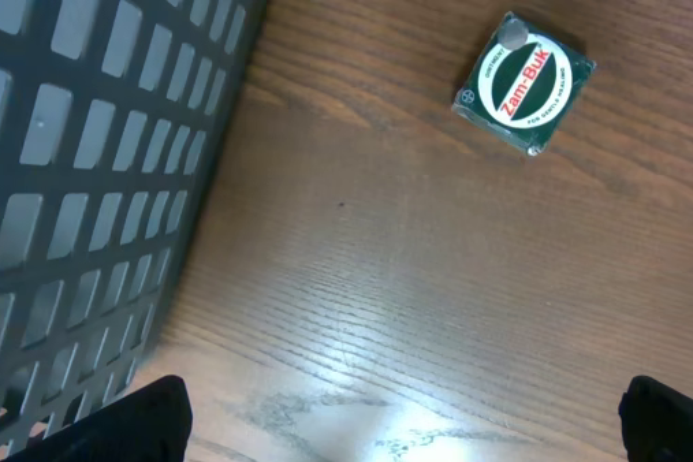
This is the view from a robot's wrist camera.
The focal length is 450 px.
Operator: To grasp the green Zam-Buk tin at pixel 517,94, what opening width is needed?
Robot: The green Zam-Buk tin at pixel 517,94: about 6.1 cm.
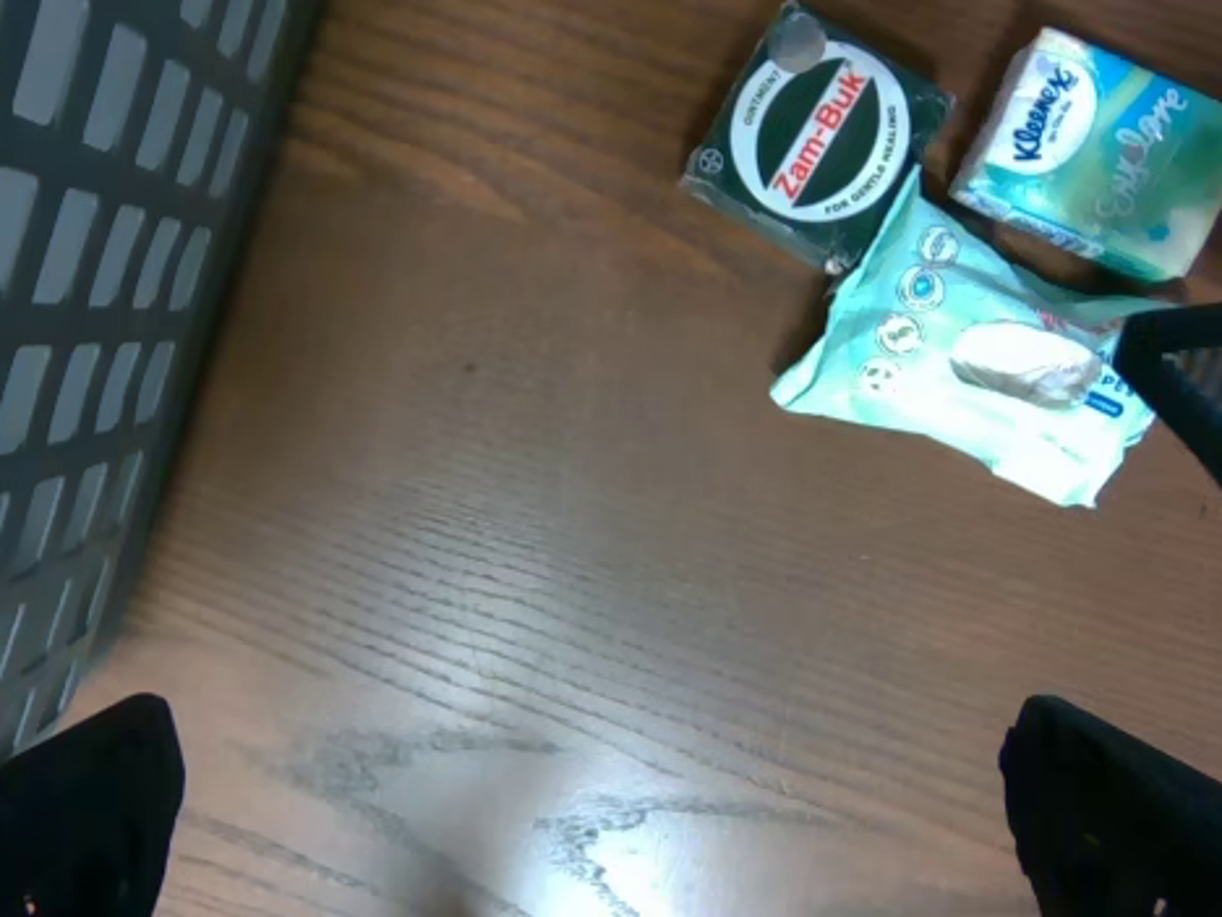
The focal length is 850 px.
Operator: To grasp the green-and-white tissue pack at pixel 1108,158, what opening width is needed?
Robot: The green-and-white tissue pack at pixel 1108,158: about 7.5 cm.
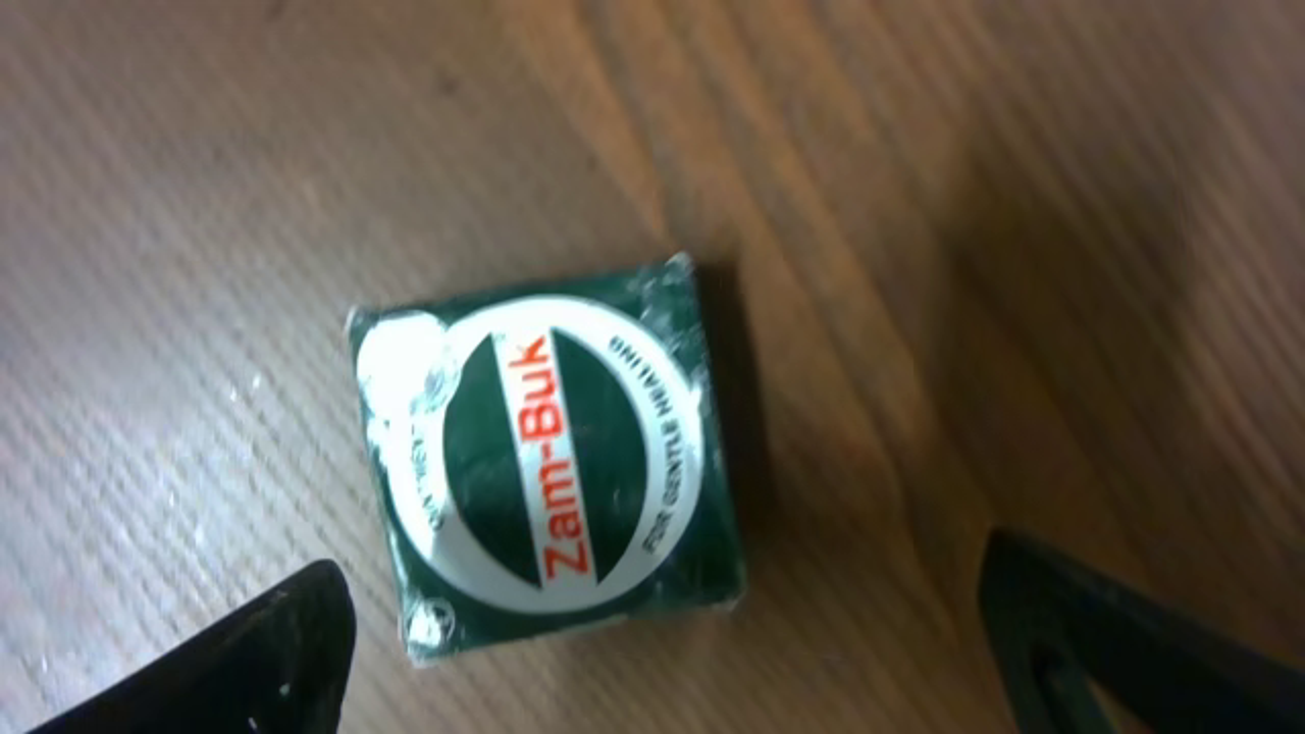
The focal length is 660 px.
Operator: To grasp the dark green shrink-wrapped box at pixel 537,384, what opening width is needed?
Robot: The dark green shrink-wrapped box at pixel 537,384: about 6.0 cm.
